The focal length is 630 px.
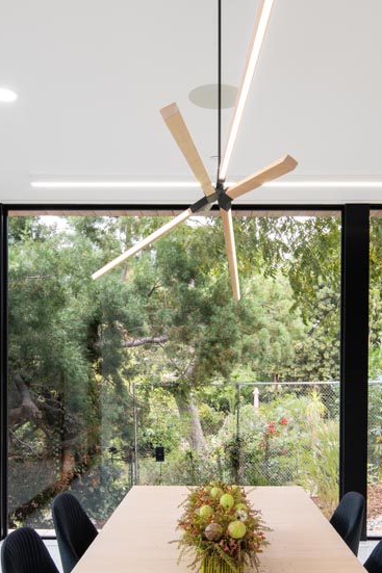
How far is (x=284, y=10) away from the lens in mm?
2451

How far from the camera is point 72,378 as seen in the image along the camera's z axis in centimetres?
504

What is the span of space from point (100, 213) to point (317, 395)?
2.26m

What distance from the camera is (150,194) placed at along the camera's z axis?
4808 mm

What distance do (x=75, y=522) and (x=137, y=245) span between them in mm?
1395

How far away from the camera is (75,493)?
5.01 meters

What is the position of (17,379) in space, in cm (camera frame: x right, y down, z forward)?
(-140, 77, 507)

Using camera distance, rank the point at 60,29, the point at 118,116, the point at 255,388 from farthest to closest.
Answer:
the point at 255,388 > the point at 118,116 > the point at 60,29

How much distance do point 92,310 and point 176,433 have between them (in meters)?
1.19

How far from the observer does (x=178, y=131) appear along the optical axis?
6.11 feet

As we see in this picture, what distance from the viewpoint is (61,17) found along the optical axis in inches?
100

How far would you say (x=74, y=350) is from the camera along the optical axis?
5067mm

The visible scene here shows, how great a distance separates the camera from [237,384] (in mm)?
4940

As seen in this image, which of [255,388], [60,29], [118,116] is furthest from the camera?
[255,388]

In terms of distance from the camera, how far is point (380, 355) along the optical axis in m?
4.91

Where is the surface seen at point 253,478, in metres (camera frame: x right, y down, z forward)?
(0.50, 1.56, 4.86)

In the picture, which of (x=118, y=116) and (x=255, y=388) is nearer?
(x=118, y=116)

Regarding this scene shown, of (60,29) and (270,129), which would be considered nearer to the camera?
(60,29)

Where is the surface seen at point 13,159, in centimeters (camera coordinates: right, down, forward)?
(-111, -76, 416)

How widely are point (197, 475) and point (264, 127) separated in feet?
9.00

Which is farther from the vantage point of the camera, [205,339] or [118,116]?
[205,339]

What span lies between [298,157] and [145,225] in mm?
1592

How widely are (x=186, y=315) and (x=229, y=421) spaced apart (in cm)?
91
